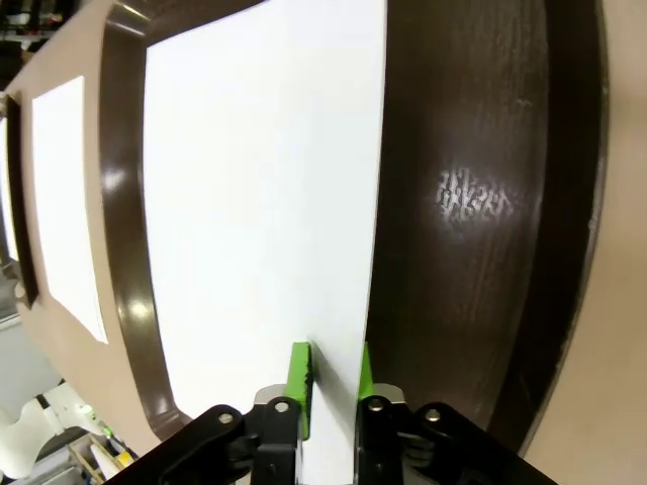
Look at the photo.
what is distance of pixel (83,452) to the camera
107.5 inches
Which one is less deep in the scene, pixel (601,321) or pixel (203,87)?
pixel (601,321)
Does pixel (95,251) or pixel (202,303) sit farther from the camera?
pixel (95,251)
